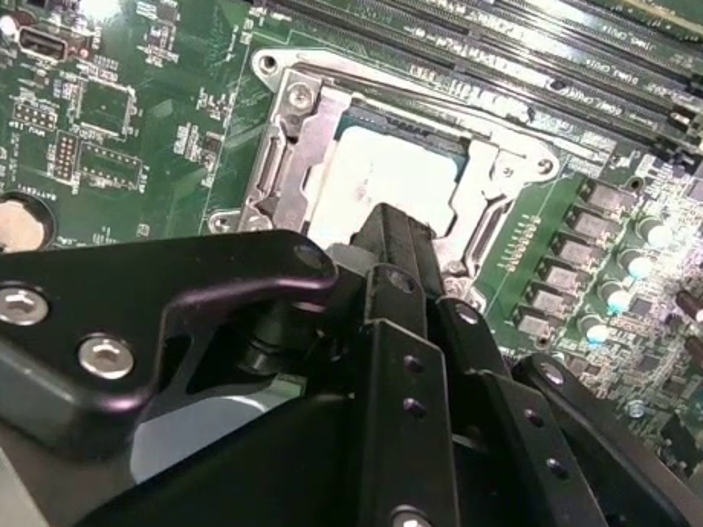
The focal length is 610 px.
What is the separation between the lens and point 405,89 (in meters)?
0.19

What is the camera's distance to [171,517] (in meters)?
0.06

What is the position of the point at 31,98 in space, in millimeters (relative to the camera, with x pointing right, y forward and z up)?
(-102, 193, 53)

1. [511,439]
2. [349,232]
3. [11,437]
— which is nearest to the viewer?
[11,437]

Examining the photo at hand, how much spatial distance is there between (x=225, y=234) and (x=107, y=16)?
11.6 centimetres

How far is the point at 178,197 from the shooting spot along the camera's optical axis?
207 mm

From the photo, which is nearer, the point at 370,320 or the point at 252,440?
the point at 252,440

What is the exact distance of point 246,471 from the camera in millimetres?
70

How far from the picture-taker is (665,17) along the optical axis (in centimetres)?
18.0

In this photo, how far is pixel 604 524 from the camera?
3.02 inches

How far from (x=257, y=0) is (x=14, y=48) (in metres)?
0.08

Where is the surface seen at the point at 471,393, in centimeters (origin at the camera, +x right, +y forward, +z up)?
(2.0, 10.3, -2.2)

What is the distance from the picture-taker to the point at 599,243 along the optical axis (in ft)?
0.70

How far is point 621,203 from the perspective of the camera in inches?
8.12

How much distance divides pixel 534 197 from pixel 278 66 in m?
0.10

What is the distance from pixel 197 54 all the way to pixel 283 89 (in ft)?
0.09

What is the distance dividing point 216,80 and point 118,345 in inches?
5.38

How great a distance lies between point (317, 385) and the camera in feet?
0.35

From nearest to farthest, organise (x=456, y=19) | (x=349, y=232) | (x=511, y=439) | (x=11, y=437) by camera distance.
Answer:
(x=11, y=437), (x=511, y=439), (x=456, y=19), (x=349, y=232)

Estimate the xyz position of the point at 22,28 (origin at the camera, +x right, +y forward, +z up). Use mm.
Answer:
(-93, 170, 66)

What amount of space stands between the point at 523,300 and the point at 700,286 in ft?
0.21

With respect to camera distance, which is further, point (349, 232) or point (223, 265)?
point (349, 232)

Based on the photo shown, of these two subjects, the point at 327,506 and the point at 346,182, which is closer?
the point at 327,506
